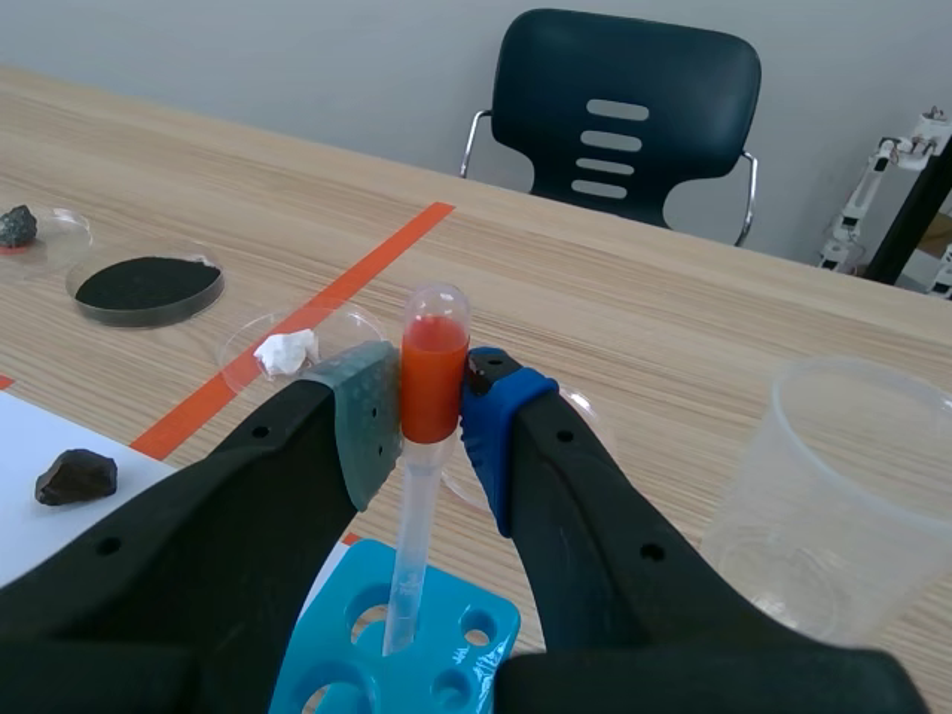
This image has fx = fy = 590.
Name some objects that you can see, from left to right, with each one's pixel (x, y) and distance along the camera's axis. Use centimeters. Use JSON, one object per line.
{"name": "white paper sheet", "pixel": [31, 436], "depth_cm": 26.8}
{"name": "clear petri dish", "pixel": [63, 237], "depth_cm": 40.6}
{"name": "dark brown rock", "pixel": [79, 475], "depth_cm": 23.8}
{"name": "clear petri dish", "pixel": [143, 284], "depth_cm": 36.6}
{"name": "white crumpled piece", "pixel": [280, 354], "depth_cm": 31.2}
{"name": "clear petri dish", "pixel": [336, 330], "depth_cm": 35.4}
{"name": "clear petri dish", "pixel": [463, 481], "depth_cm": 27.1}
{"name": "blue tube rack", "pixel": [466, 631], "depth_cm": 15.1}
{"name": "dark blue chair", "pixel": [609, 113], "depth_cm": 104.3}
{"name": "clear plastic cup", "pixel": [836, 513], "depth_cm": 17.5}

